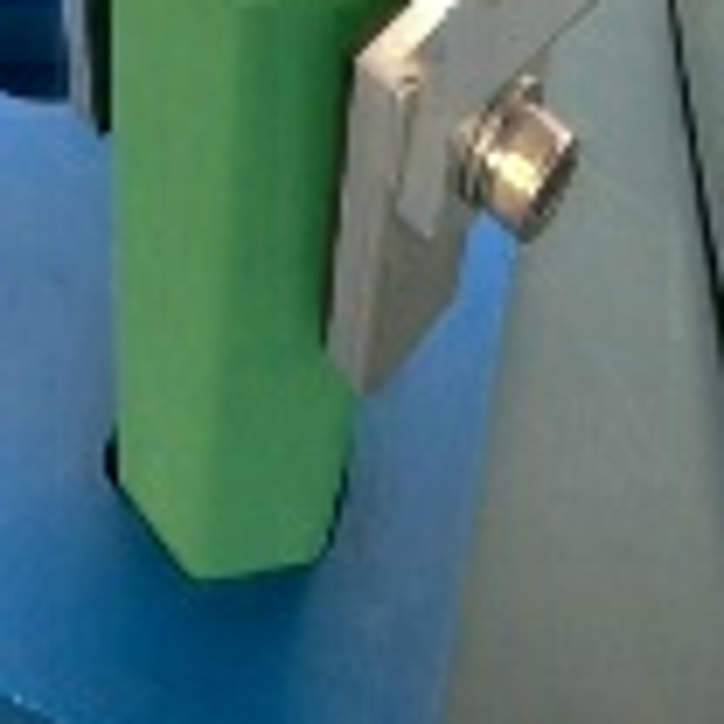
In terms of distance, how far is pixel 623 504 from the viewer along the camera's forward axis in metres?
0.26

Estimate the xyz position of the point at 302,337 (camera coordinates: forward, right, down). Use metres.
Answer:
(0.140, -0.008, -0.002)

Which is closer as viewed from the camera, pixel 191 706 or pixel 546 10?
pixel 546 10

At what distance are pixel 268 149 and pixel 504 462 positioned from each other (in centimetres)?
14.6

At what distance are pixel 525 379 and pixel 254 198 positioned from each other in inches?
6.17

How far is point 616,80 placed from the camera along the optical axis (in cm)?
34.2

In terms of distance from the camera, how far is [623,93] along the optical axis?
13.33 inches

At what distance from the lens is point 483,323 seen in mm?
208

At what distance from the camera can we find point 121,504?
172 millimetres

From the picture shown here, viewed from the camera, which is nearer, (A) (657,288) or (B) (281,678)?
(B) (281,678)

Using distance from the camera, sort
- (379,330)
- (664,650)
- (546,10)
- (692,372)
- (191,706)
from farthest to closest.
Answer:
1. (692,372)
2. (664,650)
3. (191,706)
4. (379,330)
5. (546,10)

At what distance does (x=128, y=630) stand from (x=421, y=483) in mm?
54

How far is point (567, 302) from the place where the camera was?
288mm

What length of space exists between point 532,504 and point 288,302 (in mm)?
129

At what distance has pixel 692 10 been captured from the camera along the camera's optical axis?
35.0 centimetres

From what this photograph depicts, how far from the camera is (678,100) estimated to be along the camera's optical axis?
341 mm

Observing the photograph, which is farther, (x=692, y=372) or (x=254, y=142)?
(x=692, y=372)

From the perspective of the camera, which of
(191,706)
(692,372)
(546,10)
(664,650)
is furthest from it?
(692,372)

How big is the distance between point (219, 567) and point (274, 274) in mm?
46

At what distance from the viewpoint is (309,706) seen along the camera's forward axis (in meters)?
0.16

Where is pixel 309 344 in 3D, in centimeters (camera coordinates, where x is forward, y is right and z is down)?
(14.2, -0.7, -0.2)

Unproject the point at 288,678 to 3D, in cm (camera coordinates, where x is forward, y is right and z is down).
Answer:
(16.2, -1.1, 3.6)
